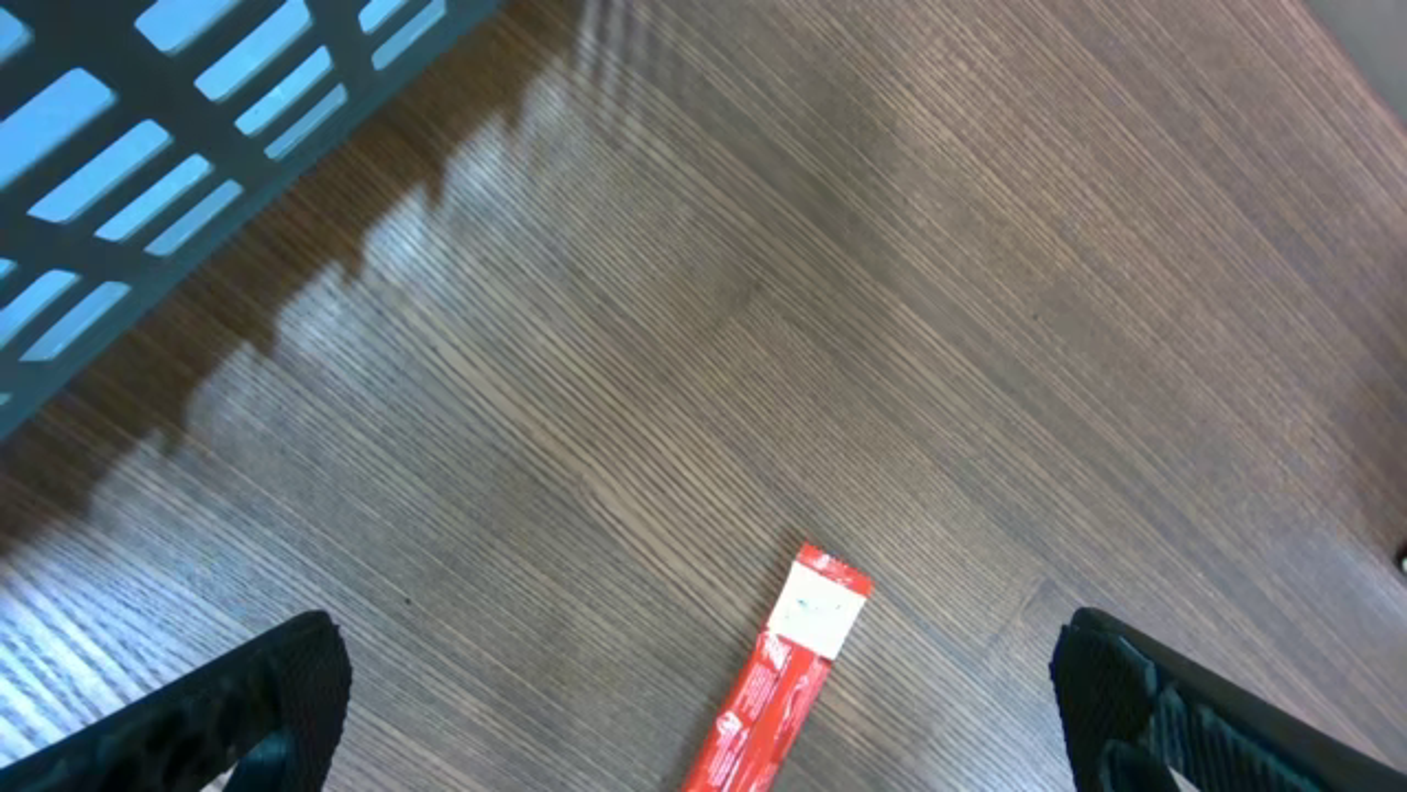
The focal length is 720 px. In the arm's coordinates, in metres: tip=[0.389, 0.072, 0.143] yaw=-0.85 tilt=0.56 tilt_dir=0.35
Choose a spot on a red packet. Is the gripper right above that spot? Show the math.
Red packet: pixel (823, 597)
Going straight down, the gripper lands at: (602, 521)
Offset right in the image ≈ 0.079 m
Offset up in the image ≈ -0.027 m
Image right, in the arm's axes = (cos(yaw), sin(yaw)) = (cos(-0.85), sin(-0.85)) = (0.660, -0.751)
Image up, in the arm's axes = (-sin(yaw), cos(yaw)) = (0.751, 0.660)
Move = offset right · image right + offset up · image up = 0.079 · (0.660, -0.751) + (-0.027) · (0.751, 0.660) = (0.032, -0.077) m
Target = tip + move = (0.389, 0.072) + (0.032, -0.077) = (0.421, -0.005) m
Distance to move = √(0.032² + (-0.077)²) = 0.083 m
Lined up (within 0.02 m)? 0.083 ≥ 0.02, so no
